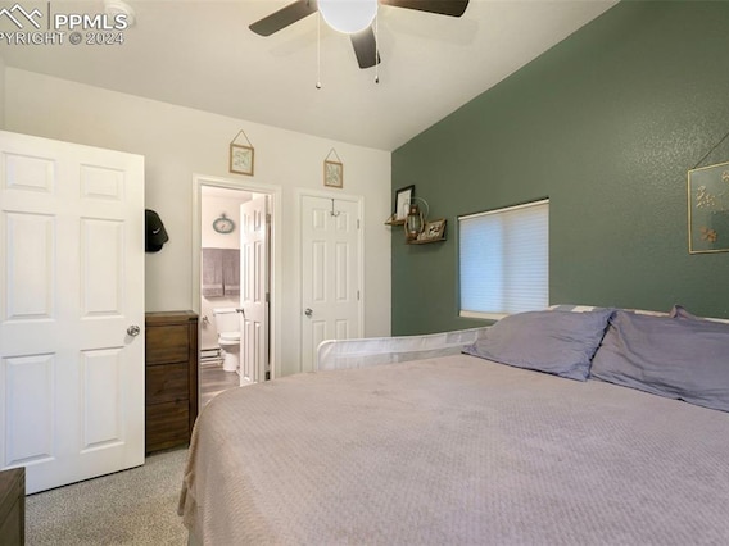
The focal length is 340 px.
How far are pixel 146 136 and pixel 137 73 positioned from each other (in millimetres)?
495

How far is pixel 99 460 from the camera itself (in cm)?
219

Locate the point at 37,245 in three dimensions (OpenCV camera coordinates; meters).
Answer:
(-1.87, -0.16, 2.06)

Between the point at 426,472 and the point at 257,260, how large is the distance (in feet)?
10.5

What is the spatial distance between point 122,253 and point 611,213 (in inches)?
119

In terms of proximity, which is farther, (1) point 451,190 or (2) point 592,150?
(1) point 451,190

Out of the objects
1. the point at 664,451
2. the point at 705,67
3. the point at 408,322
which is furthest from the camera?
the point at 408,322

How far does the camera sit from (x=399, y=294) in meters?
3.83

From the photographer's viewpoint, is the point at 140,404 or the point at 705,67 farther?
the point at 140,404

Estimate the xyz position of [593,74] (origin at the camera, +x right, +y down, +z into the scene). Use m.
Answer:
(1.37, -1.19, 2.01)

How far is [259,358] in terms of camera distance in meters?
3.46

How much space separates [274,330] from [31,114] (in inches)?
93.7

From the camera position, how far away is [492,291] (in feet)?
9.13

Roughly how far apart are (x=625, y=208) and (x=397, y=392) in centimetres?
166

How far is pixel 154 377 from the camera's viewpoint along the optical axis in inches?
96.3

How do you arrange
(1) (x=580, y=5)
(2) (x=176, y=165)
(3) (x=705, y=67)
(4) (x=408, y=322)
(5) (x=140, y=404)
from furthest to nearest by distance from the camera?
(4) (x=408, y=322)
(2) (x=176, y=165)
(5) (x=140, y=404)
(1) (x=580, y=5)
(3) (x=705, y=67)

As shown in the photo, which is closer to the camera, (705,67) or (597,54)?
(705,67)

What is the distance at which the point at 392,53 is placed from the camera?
2249 mm

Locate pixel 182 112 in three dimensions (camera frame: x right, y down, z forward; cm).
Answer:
(-154, -137, 300)

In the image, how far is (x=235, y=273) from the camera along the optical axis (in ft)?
17.9

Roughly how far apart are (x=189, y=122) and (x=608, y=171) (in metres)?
3.19

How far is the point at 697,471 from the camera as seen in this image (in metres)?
0.75

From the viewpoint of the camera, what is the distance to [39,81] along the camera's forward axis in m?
2.54
